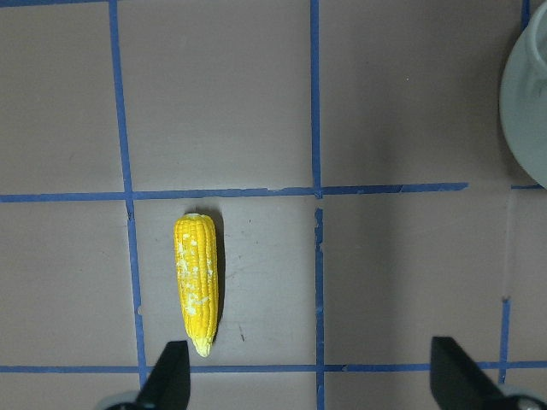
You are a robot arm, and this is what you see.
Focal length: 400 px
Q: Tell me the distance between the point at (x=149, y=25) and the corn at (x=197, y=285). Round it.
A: 31cm
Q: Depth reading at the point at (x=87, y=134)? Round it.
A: 49cm
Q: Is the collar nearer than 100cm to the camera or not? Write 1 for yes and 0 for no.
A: Not in frame
